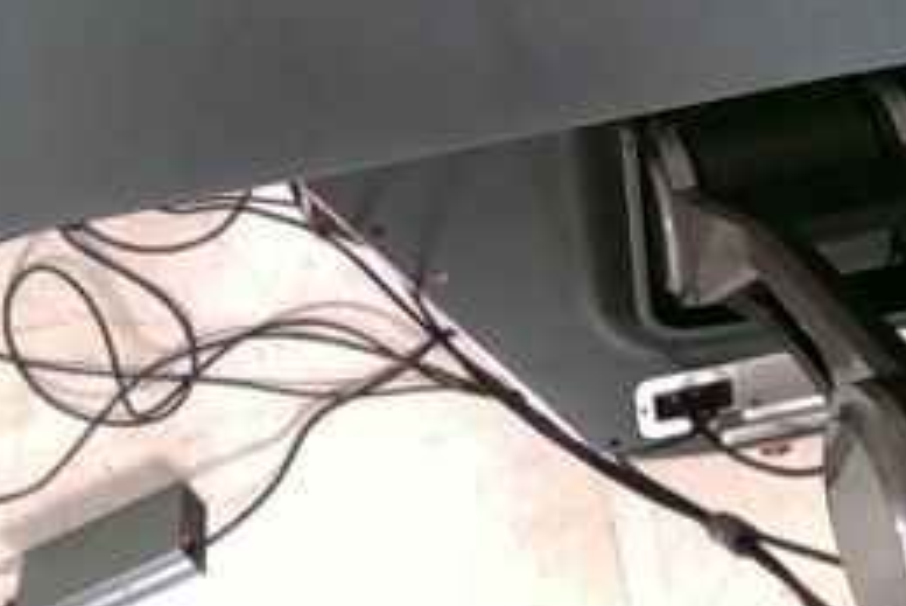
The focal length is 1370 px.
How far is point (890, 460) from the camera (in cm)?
51.2
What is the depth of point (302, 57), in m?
0.213
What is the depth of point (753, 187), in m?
0.830
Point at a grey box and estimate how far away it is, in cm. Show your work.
Position in the image: (141, 548)
Edges: (19, 604), (204, 520)
Size in the image = √((204 − 19)² + (604 − 520)²) = 203 px
Actual size ≈ 22.1 cm
Distance = focal length × actual size ÷ size in the image = 1370 × 22.1 ÷ 203 = 149.1 cm
